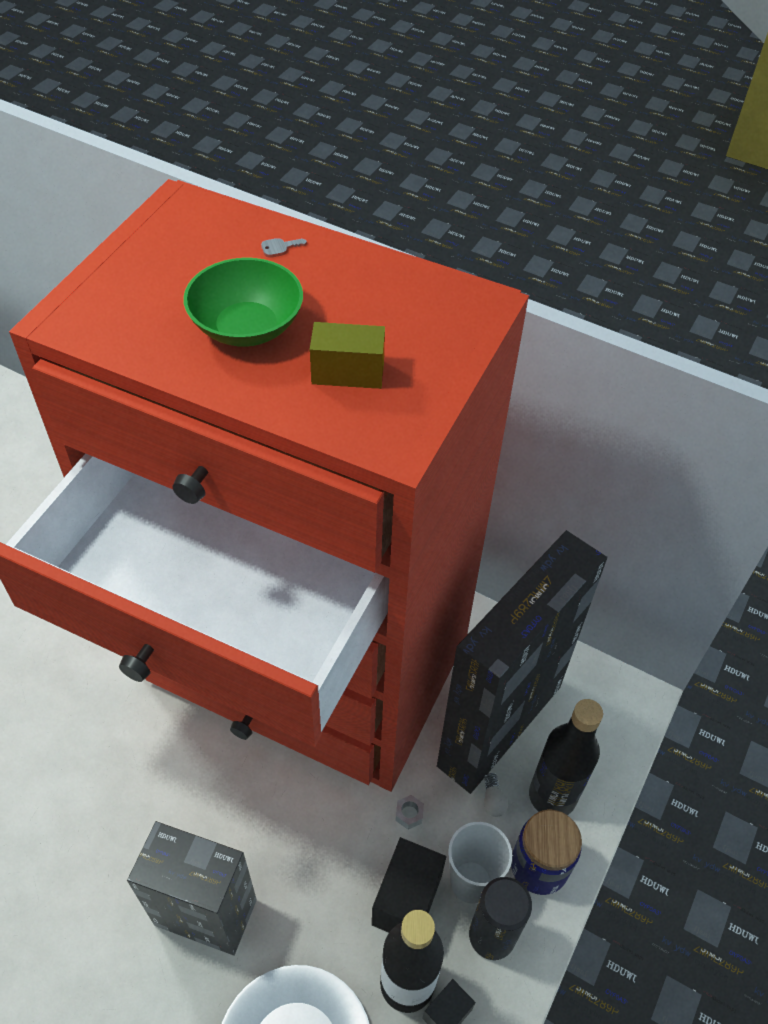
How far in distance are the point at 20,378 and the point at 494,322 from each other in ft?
3.412

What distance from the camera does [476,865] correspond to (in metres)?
1.152

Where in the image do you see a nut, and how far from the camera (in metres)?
(414, 804), 1.187 metres

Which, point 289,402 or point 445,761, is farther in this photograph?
point 445,761

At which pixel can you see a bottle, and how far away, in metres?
(411, 962), 0.930 metres

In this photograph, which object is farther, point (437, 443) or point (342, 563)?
point (342, 563)

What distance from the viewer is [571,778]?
1093 millimetres

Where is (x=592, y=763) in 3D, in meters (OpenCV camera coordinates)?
(0.229, 0.277, 1.082)

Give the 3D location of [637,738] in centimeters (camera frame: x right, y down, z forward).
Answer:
(32.4, 29.0, 125.8)

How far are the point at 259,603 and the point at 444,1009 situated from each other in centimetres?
47.7

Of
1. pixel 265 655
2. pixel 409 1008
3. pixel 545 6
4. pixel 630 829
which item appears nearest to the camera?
pixel 265 655

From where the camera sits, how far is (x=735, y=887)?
2.049m

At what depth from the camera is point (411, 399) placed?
0.783 m

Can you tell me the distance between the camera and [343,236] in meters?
0.904

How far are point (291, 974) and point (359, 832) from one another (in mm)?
176

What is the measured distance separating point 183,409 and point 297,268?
181 millimetres

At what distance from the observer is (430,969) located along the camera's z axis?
94.5 cm

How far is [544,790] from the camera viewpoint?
3.765 ft

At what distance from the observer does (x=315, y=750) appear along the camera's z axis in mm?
1185
